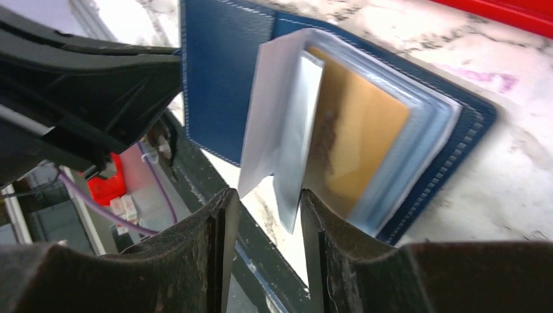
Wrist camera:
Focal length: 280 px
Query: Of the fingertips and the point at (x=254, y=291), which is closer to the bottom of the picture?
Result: the point at (x=254, y=291)
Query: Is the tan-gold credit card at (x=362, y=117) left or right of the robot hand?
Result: right
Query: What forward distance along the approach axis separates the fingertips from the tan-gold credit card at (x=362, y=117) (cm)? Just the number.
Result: 1
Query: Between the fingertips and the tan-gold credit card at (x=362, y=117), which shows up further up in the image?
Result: the tan-gold credit card at (x=362, y=117)
